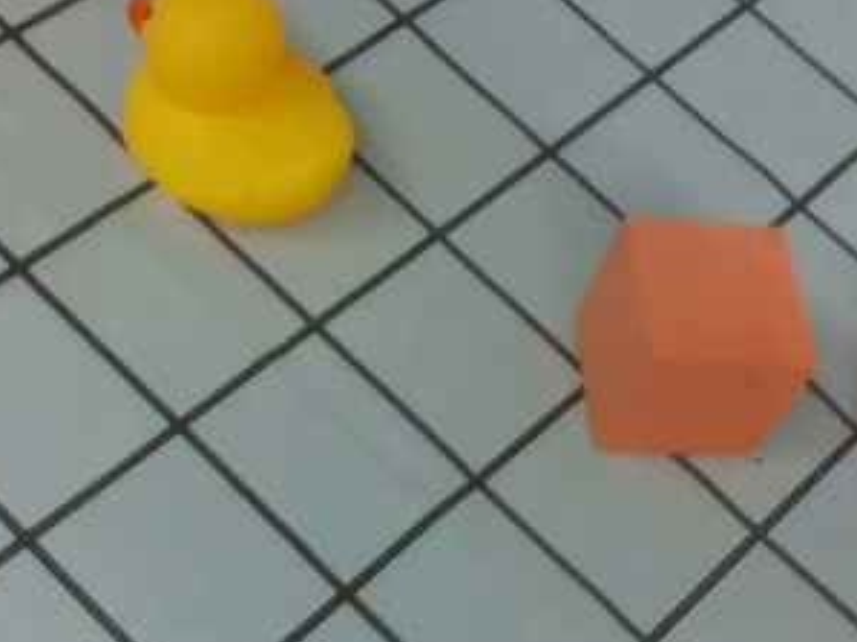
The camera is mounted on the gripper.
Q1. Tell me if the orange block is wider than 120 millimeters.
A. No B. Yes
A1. A

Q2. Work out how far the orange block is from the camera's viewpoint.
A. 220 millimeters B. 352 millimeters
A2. B

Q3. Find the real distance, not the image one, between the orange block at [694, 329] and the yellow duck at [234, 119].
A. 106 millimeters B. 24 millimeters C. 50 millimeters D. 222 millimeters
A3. A

